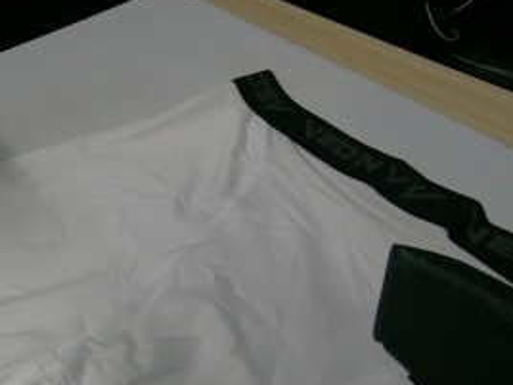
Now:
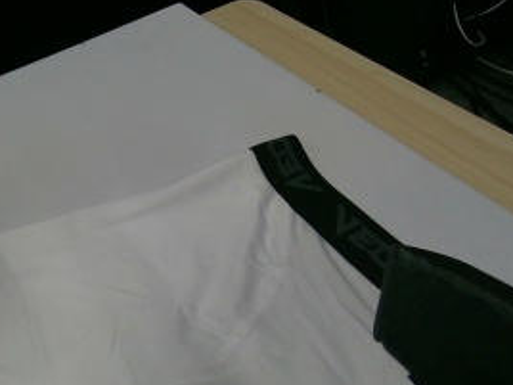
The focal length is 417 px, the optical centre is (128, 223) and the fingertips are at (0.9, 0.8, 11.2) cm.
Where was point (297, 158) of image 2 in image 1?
[272, 87]
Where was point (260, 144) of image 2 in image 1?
[241, 77]
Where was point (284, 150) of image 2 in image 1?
[260, 81]
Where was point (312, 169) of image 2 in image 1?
[285, 95]
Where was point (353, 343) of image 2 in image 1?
[319, 209]
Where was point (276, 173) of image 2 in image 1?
[254, 99]
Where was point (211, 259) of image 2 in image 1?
[201, 162]
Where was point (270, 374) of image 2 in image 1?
[252, 234]
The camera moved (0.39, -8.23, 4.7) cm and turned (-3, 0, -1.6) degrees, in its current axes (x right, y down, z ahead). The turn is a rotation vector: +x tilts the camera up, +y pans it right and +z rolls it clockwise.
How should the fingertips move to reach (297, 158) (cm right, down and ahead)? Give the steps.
In image 1: (272, 87)
Lens distortion: small
With the camera's turn undone = (272, 87) rotated by (3, 0, 1.6) degrees = (279, 67)
Disparity in y = 67 - 158 = -91 px
Pixels from centre = 67 - 223 = -156 px
Depth = (focal length * move down - pixels from centre * move ahead) / disparity = (417 * (-8.23) - (-156) * 4.7) / (-91) = (-3431.91 - (-733.2)) / (-91) = -2698.71 / (-91) = 29.7 cm
Right of the camera = (x - centre x) * depth / focal length = (297 - 128) * 29.7 / 417 = 12.0 cm
Down from the camera = (y - centre y) * depth / focal length = (158 - 223) * 29.7 / 417 = -4.6 cm
From the fingertips = (right, down, depth) - fingertips = (12.0, -4.6, 29.7) - (0.9, 0.8, 11.2) = (11.1, -5.4, 18.5) cm
If I closed now, would that point be between the fingertips? no
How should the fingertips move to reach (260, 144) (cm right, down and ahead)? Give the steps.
In image 1: (241, 77)
Lens distortion: small
With the camera's turn undone = (241, 77) rotated by (3, 0, 1.6) degrees = (248, 55)
Disparity in y = 55 - 144 = -89 px
Pixels from centre = 55 - 223 = -168 px
Depth = (focal length * move down - pixels from centre * move ahead) / disparity = (417 * (-8.23) - (-168) * 4.7) / (-89) = (-3431.91 - (-789.6)) / (-89) = -2642.31 / (-89) = 29.7 cm
Right of the camera = (x - centre x) * depth / focal length = (260 - 128) * 29.7 / 417 = 9.4 cm
Down from the camera = (y - centre y) * depth / focal length = (144 - 223) * 29.7 / 417 = -5.6 cm
From the fingertips = (right, down, depth) - fingertips = (9.4, -5.6, 29.7) - (0.9, 0.8, 11.2) = (8.5, -6.4, 18.5) cm
If I closed now, would that point be between the fingertips? no
